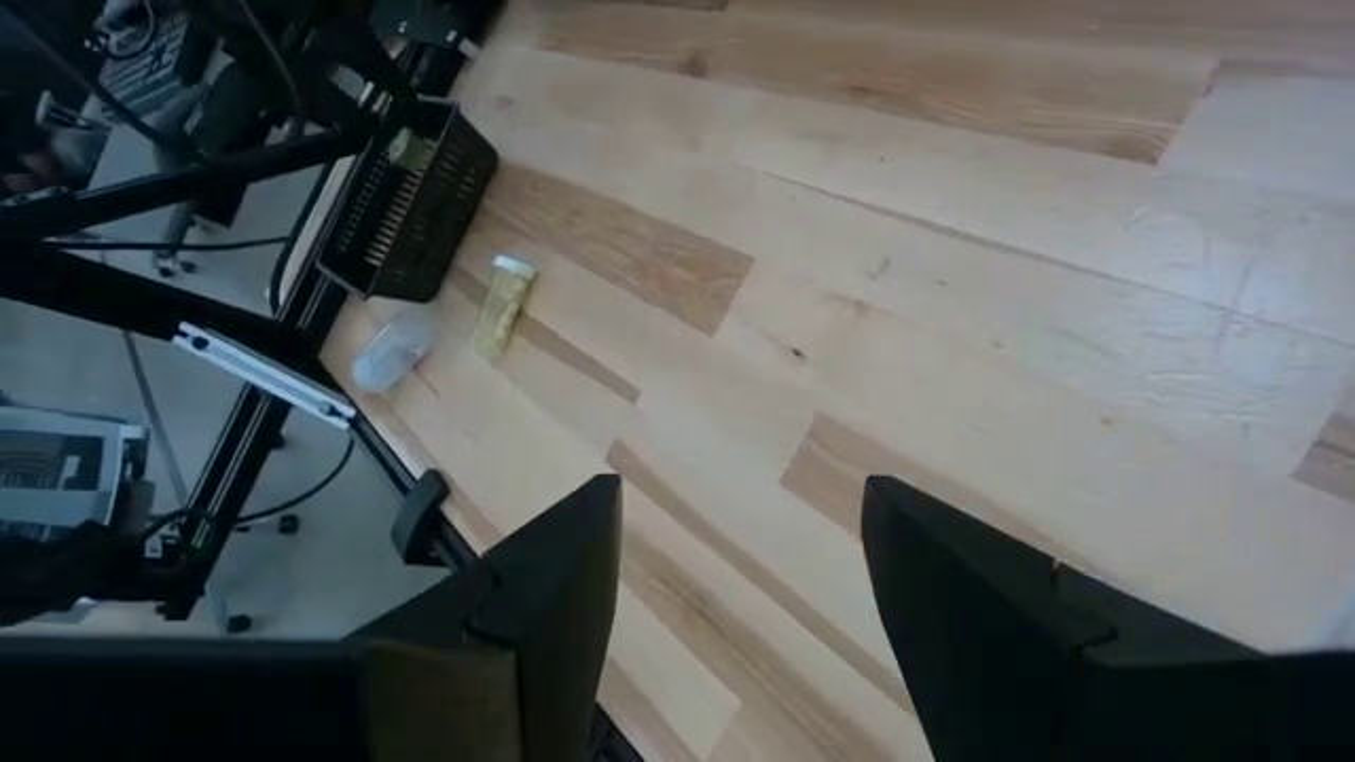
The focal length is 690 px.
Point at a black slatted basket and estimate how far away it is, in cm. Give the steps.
Location: (420, 221)
Edges: (365, 297), (454, 108)
Size in pixels = √((454 - 365)² + (297 - 108)²) = 209 px
Physical size ≈ 15.1 cm
Depth = focal length × physical size / size in pixels = 690 × 15.1 / 209 = 49.9 cm
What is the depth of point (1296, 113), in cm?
23.0
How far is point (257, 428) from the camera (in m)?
0.633
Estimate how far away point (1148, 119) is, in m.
0.257
